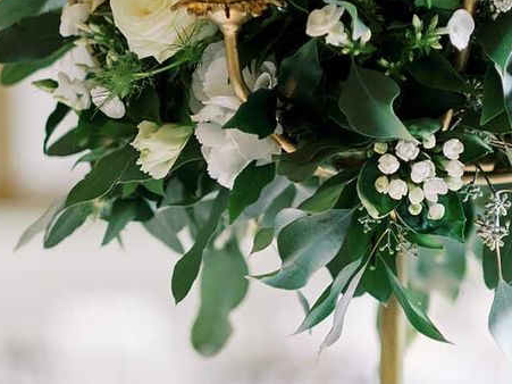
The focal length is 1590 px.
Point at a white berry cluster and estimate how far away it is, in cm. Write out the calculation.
Position in the image: (420, 173)
Edges: (379, 169), (462, 175)
Apparent size = sqrt((462 - 379)^2 + (175 - 169)^2) = 83 px
True size: about 4.9 cm
Depth = focal length * true size / apparent size = 1590 * 4.9 / 83 = 93.9 cm
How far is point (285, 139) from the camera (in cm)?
95.7
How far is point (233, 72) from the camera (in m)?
0.940
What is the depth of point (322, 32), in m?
0.906
